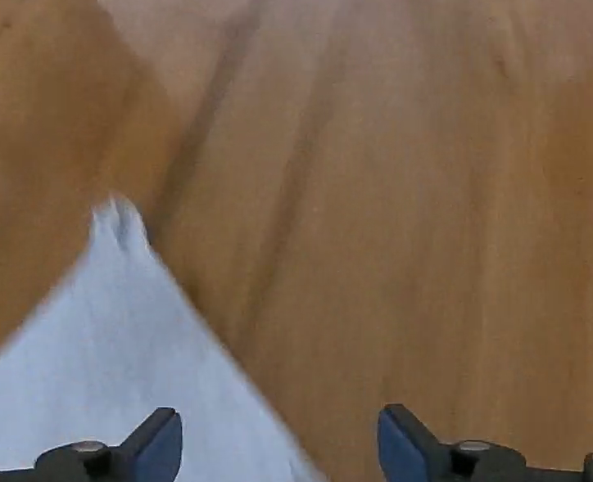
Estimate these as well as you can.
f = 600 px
Depth reading at the spot at <590, 22>?
[A] 53 centimeters [B] 26 centimeters [C] 13 centimeters [D] 7 centimeters
B
how far away is the spot at <471, 29> from the camera in this shot
[A] 29 centimeters [B] 51 centimeters
A
Which is the more faraway one, the spot at <436, 150> or the spot at <37, 166>?
[A] the spot at <436, 150> [B] the spot at <37, 166>
B
Who's closer to the camera, the spot at <196, 411> or the spot at <242, 268>?
[A] the spot at <196, 411> [B] the spot at <242, 268>
A
does the camera sit more than 63 centimeters from the spot at <83, 128>
[A] No [B] Yes
A
What's the as-the-crow-flies distance from the spot at <242, 268> to the spot at <37, 166>?
[A] 9 centimeters [B] 20 centimeters [C] 13 centimeters
B
